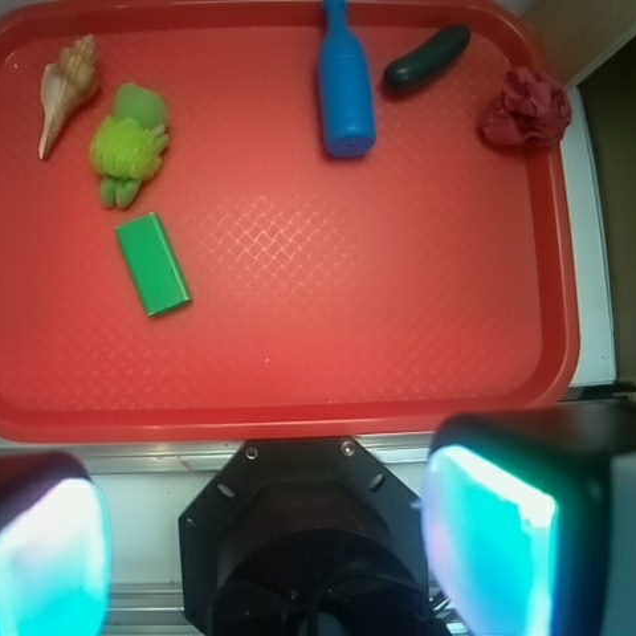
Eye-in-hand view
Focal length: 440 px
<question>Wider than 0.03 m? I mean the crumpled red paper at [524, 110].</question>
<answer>yep</answer>
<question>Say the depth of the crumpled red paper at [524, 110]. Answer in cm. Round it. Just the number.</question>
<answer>26</answer>
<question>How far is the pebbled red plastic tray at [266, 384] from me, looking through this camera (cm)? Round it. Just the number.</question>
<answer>29</answer>
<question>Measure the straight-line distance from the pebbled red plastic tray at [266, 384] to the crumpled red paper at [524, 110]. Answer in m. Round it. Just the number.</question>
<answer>0.24</answer>
